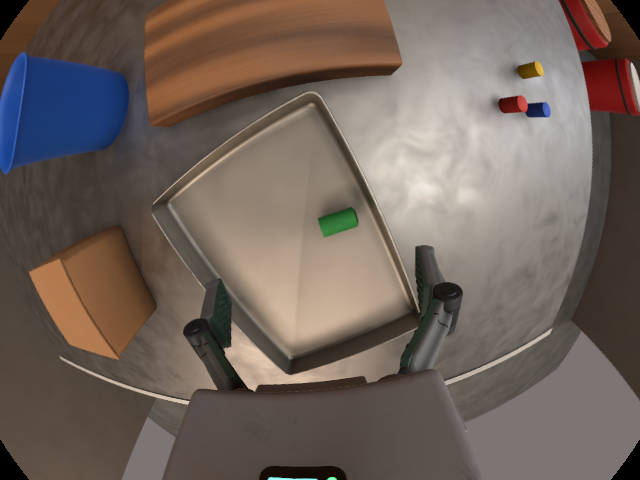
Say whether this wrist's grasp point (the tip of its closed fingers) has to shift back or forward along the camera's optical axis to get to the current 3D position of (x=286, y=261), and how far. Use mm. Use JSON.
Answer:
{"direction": "forward", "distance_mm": 89}

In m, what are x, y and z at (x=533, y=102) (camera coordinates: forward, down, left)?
(0.169, -0.188, -0.291)

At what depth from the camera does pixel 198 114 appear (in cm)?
18.6

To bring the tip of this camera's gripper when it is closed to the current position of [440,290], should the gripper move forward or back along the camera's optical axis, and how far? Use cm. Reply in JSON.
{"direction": "back", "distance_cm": 5.9}

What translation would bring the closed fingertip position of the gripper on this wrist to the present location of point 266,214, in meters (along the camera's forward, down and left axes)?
(0.069, -0.053, 0.053)

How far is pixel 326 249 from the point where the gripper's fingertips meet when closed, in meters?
0.087

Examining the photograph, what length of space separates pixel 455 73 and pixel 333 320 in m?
0.331

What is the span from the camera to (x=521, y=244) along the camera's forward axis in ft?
0.812

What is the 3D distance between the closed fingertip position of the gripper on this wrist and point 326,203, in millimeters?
91

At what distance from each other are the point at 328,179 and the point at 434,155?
0.116 m

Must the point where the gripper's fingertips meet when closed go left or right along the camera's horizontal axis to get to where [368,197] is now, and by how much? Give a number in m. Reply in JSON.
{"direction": "right", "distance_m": 0.047}

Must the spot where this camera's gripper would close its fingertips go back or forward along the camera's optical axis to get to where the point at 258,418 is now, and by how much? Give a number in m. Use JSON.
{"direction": "back", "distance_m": 0.111}

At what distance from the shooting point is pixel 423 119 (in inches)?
7.56

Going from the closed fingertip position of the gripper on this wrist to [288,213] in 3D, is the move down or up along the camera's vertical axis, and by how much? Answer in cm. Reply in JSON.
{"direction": "up", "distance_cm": 5.3}

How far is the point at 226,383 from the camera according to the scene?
0.240ft

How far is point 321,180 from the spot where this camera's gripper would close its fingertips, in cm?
10.2

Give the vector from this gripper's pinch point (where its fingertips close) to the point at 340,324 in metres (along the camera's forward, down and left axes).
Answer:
(0.125, 0.083, -0.028)

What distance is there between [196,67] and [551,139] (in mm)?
454

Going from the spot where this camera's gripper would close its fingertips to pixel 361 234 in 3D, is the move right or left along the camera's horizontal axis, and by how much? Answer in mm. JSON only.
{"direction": "right", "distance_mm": 45}

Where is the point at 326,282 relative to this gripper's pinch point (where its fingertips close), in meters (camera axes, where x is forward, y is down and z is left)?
(0.100, 0.022, -0.009)
